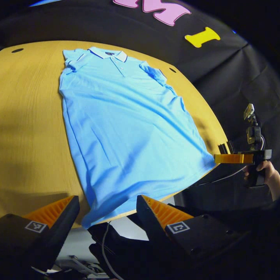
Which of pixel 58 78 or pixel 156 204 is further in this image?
pixel 58 78

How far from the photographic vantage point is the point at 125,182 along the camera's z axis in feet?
0.566

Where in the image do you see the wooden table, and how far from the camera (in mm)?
(8, 128), 105 mm

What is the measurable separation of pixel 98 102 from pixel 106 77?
0.113 m

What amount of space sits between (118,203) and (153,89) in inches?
13.88

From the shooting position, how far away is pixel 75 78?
0.727 ft

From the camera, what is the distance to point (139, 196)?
5.37 inches

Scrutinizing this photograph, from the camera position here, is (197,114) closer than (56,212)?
No

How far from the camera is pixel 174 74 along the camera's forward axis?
2.048 ft

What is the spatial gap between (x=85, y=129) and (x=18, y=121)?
0.373 feet

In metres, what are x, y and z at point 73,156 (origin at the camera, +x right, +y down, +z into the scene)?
(-0.090, 0.027, 0.151)

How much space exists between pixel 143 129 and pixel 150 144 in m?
0.037

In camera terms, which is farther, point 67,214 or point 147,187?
point 147,187

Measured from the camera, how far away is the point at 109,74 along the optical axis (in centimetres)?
28.9

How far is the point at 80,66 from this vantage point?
24.6 cm

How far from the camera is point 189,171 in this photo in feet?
0.879

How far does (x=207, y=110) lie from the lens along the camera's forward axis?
598 millimetres

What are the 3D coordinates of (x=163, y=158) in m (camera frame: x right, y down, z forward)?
(0.047, 0.039, 0.238)

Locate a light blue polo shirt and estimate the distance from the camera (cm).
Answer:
(124, 124), 22.4 cm
